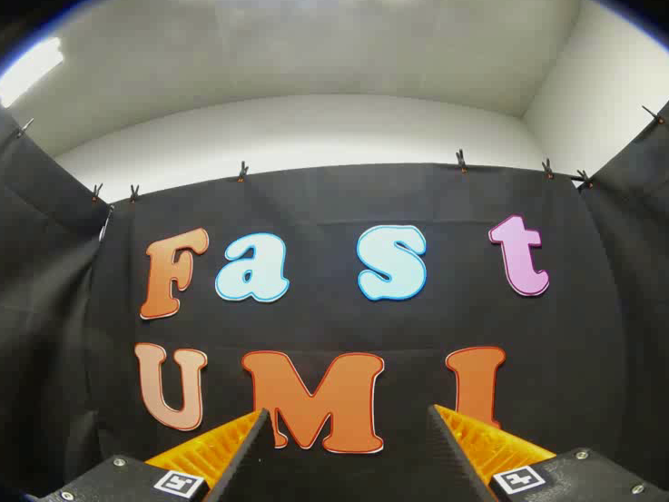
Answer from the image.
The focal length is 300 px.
Q: Which of the two, the spot at [428, 405] or the spot at [207, 273], is further from the camera?
A: spot at [207, 273]
Q: Which of the two, the spot at [495, 92] or the spot at [313, 442], is further from the camera?
A: spot at [495, 92]
Q: Which of the two, the spot at [389, 320] or the spot at [293, 222], is further from the camera?
A: spot at [293, 222]
